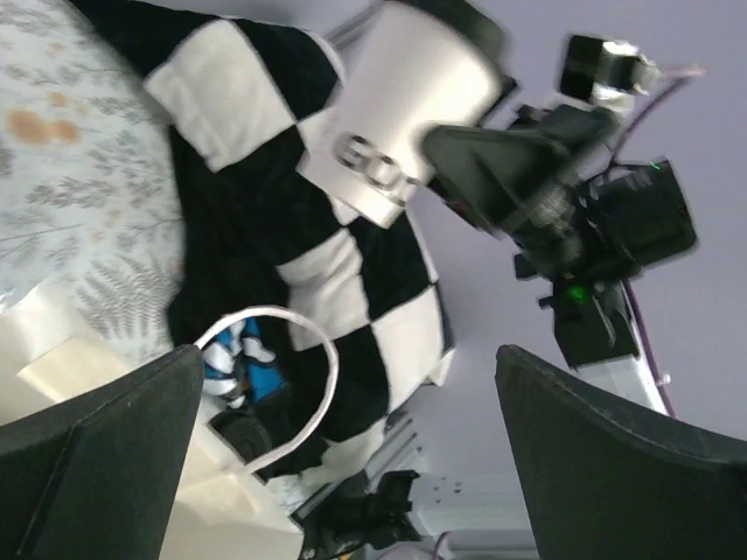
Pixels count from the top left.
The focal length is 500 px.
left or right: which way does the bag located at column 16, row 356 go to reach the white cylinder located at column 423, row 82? Right.
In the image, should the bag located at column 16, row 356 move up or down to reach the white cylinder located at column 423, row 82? Up.
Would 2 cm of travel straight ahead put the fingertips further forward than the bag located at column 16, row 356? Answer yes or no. No.
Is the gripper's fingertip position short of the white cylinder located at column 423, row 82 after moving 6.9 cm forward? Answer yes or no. Yes.
